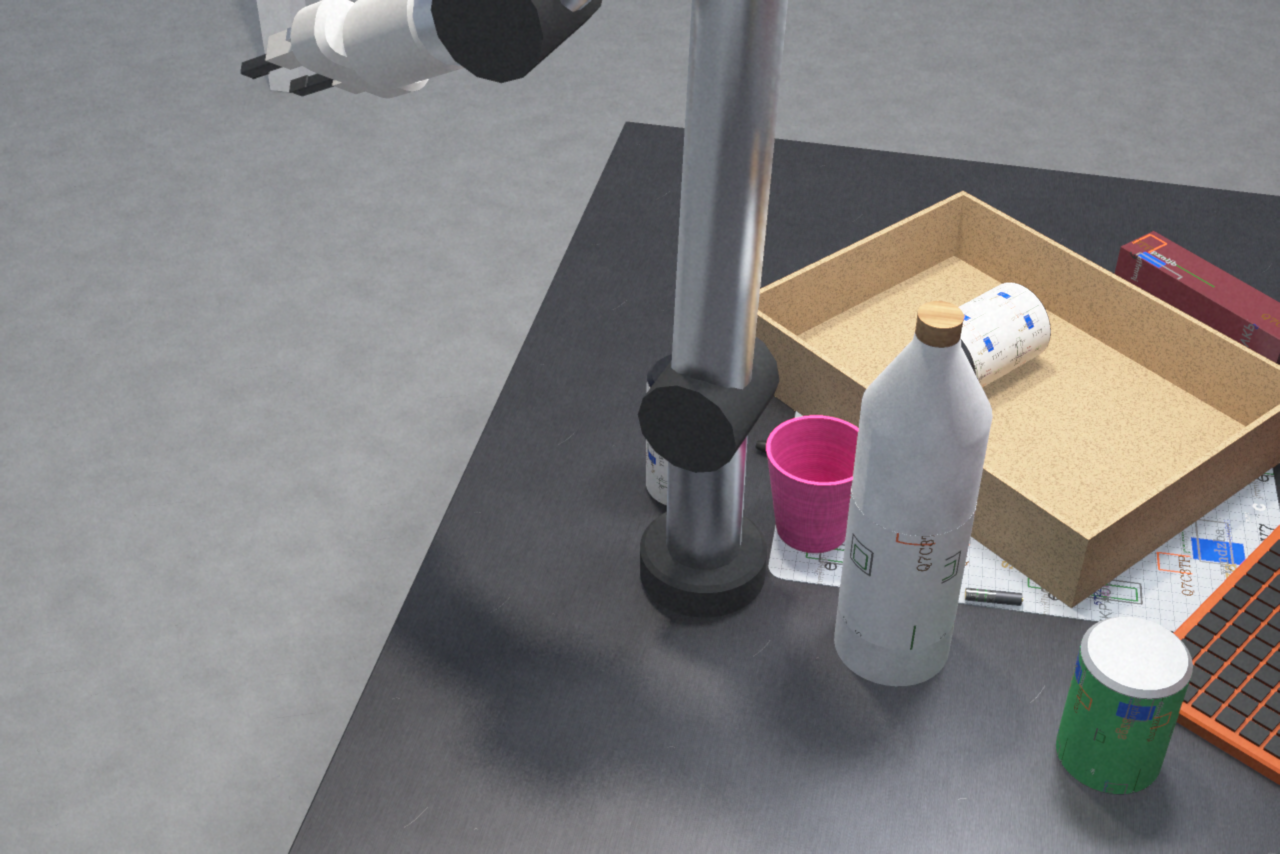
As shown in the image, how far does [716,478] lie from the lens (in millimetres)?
1206

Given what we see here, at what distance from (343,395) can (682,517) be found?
164.3cm

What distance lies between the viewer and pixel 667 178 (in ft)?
5.842

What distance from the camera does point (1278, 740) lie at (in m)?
1.163

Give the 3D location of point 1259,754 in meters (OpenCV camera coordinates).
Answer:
(0.439, 0.232, 1.157)

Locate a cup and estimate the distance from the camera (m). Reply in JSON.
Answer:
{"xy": [815, 459], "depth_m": 1.348}

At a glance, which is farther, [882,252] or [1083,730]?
[882,252]

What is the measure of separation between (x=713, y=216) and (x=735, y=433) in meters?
0.169

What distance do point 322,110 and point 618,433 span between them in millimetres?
2311

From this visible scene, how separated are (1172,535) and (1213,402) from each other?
18.6 cm

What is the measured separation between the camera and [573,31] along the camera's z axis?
39.79 inches

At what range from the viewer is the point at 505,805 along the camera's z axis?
1.137 metres

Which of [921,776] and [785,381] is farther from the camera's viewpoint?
[785,381]

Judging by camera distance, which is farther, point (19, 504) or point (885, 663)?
point (19, 504)

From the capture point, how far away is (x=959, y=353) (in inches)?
42.05

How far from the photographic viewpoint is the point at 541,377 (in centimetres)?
150.9

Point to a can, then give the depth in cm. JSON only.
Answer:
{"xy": [1123, 704], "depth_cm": 108.4}

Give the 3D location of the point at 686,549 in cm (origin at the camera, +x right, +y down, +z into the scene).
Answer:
(3.6, 9.4, 125.8)

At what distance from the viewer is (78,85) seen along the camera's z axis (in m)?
3.629
